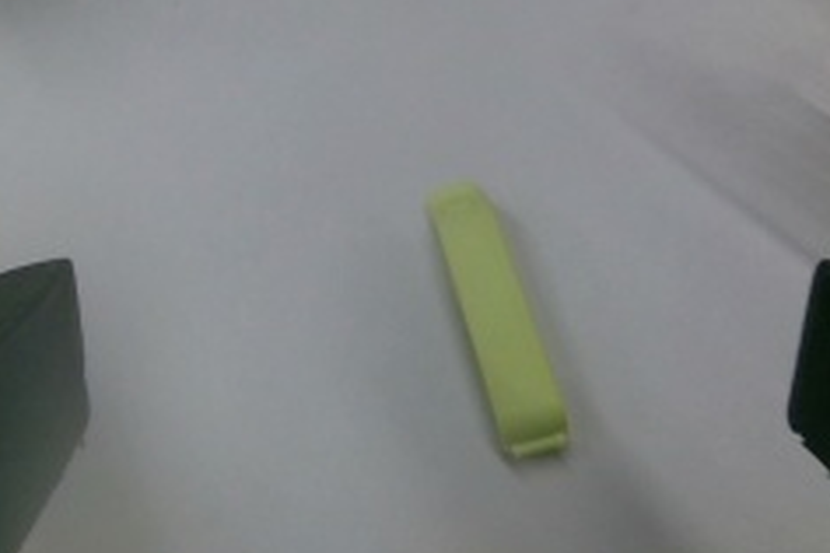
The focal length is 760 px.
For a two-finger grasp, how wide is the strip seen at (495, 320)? 1.5 cm.
